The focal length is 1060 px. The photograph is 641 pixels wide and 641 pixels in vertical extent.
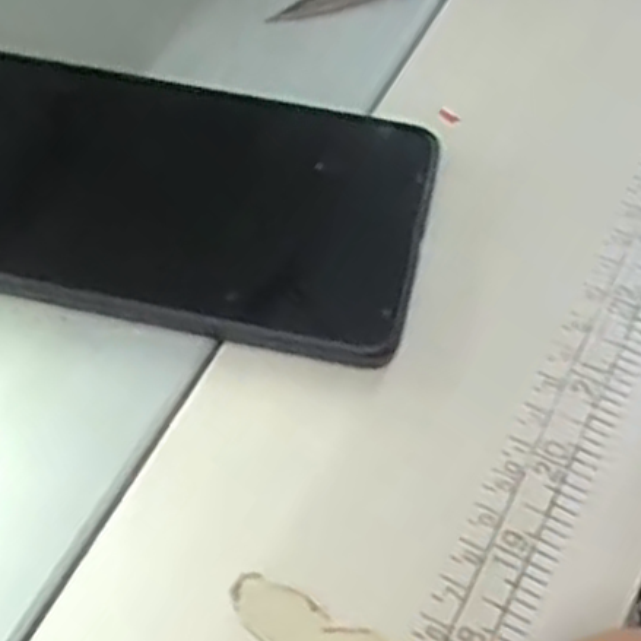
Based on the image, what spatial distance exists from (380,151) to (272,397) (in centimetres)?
7.9

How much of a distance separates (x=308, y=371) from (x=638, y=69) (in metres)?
0.142

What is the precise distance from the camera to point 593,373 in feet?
0.932

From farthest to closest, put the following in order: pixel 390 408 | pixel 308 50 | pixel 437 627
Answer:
1. pixel 308 50
2. pixel 390 408
3. pixel 437 627

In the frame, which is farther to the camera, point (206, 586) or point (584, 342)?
point (584, 342)

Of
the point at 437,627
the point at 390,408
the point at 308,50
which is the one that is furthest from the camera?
the point at 308,50

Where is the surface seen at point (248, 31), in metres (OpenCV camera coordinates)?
(-0.023, -0.092, 0.337)

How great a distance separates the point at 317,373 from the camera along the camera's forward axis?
28.5 cm

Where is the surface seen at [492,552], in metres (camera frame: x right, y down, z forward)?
(0.042, 0.057, 0.262)

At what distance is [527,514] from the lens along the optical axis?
0.267m

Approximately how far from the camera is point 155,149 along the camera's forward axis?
12.15 inches

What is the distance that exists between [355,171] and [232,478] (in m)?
0.094

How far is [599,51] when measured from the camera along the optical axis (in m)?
0.333

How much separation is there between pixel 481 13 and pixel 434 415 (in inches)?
5.26

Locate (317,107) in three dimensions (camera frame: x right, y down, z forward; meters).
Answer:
(-0.001, -0.063, 0.313)

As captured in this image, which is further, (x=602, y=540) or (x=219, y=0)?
(x=219, y=0)

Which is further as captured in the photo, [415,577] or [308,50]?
[308,50]

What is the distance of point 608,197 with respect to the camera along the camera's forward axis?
31.3 centimetres

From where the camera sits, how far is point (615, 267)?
0.978 ft

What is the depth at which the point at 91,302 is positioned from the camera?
0.942 ft

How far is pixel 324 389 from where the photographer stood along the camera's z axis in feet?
0.927

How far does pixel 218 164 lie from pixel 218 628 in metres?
0.130

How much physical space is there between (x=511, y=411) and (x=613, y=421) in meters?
0.026
